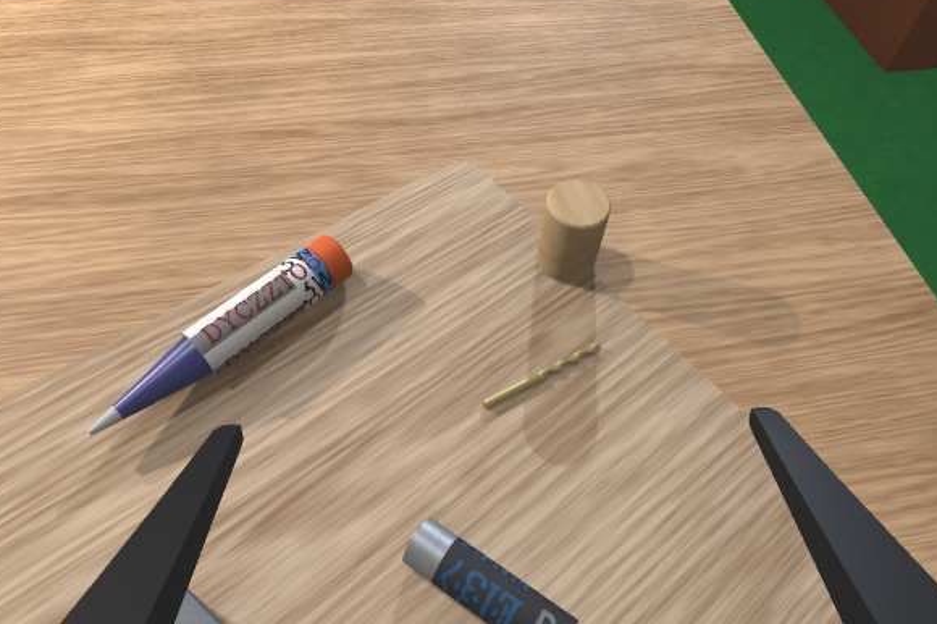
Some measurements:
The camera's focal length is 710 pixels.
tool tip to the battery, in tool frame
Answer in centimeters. Left 0.3cm, then down 7.9cm, then forward 2.7cm.
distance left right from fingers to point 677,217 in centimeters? Right 8.3cm.
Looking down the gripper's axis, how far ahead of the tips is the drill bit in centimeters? 9.4cm.
